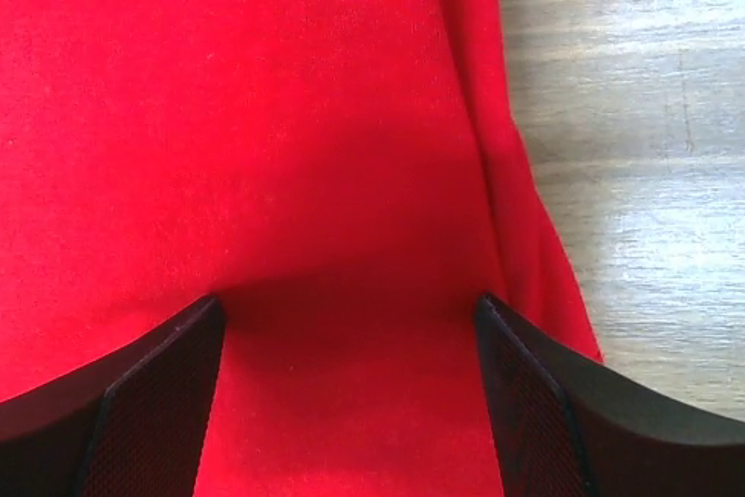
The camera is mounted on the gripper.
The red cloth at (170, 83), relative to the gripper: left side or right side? Left
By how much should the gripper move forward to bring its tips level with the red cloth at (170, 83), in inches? 1.4 inches
